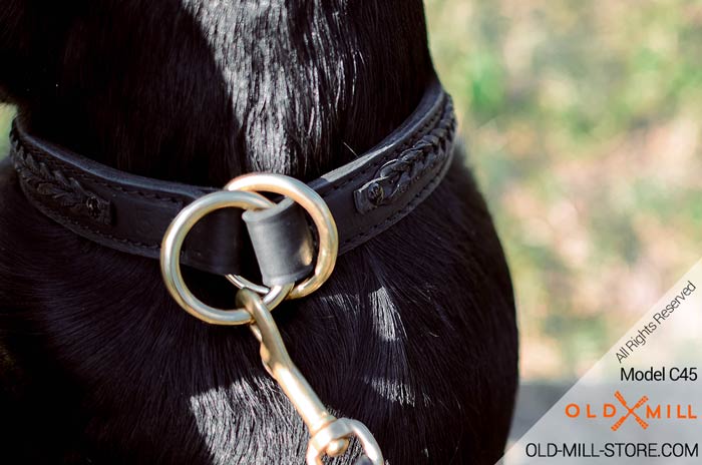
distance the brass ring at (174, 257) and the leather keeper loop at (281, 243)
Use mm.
40
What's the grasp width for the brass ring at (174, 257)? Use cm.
4.8
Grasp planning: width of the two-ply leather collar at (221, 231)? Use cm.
3.2
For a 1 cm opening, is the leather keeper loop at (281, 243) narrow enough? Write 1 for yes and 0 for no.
0
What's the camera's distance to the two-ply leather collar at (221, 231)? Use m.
0.512
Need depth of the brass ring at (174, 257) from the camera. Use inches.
19.4
